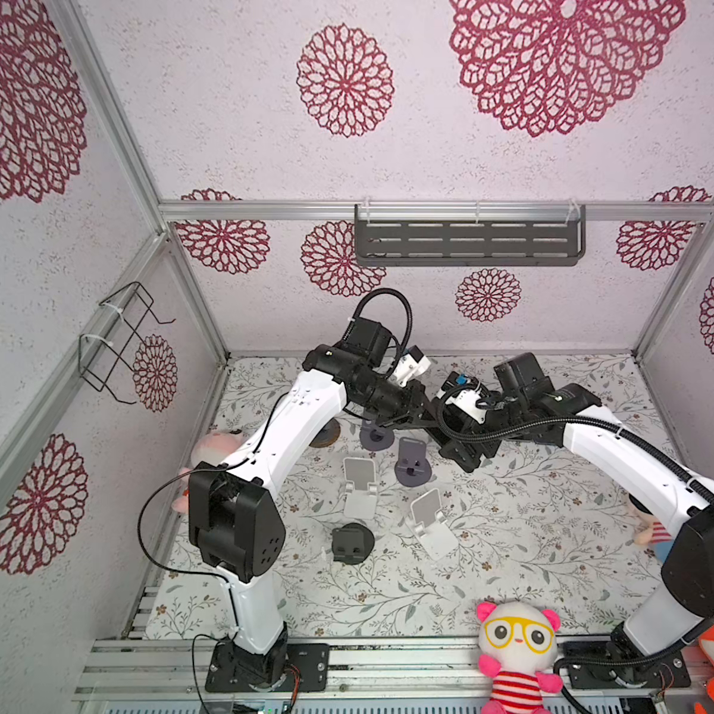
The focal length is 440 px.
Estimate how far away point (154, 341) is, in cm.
96.9
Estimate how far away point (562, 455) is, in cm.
103.8
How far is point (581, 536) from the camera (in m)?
0.910
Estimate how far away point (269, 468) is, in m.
0.493
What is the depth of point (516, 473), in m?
1.004
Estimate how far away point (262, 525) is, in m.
0.479
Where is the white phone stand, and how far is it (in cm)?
(432, 527), 90.1 cm
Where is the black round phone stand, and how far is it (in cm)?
(354, 545), 84.8 cm
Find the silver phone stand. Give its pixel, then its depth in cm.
(360, 475), 91.4 cm
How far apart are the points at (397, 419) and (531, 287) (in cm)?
61.0
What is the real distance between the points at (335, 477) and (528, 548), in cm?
43.8
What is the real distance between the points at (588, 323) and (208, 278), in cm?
99.8
